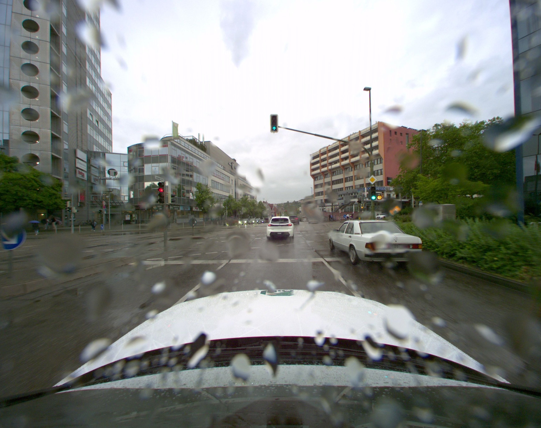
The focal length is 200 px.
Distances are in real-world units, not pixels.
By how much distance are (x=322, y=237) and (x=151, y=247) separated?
10.2 meters

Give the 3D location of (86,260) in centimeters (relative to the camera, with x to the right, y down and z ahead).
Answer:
(-535, 135, 577)

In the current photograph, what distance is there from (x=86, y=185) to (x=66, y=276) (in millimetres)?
53204

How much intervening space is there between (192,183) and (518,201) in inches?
1927

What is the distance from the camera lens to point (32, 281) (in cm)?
453

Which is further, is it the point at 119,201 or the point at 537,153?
the point at 119,201

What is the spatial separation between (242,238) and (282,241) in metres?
3.53

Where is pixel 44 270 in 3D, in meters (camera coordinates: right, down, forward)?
(-5.46, 1.34, 4.80)

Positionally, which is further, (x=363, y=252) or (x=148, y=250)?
(x=148, y=250)

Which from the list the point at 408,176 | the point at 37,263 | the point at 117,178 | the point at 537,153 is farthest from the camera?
the point at 117,178

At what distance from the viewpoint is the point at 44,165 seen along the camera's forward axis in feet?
106

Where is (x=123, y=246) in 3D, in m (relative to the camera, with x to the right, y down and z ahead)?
(-8.02, 1.78, 10.74)

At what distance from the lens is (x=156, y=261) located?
275 inches

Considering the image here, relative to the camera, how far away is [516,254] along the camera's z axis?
452 cm

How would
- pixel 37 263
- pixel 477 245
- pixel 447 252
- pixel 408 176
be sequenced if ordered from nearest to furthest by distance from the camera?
pixel 37 263
pixel 477 245
pixel 447 252
pixel 408 176

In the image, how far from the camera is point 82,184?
1624 inches

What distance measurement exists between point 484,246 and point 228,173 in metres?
72.0

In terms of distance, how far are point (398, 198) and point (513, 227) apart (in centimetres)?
6725

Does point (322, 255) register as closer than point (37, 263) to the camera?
No

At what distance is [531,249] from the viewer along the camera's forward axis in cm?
431

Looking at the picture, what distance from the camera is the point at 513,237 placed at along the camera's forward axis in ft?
15.5

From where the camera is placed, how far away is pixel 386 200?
202 ft

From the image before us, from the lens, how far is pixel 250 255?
7.82 metres
